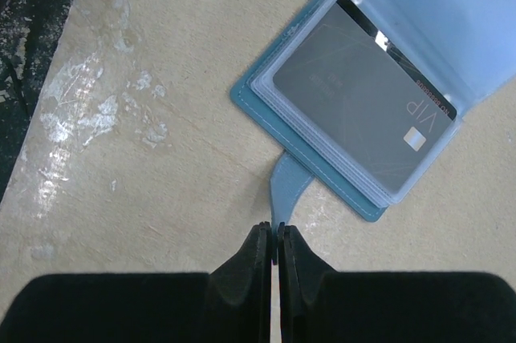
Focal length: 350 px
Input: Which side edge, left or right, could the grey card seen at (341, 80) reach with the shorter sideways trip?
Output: right
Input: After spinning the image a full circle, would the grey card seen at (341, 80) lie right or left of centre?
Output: right
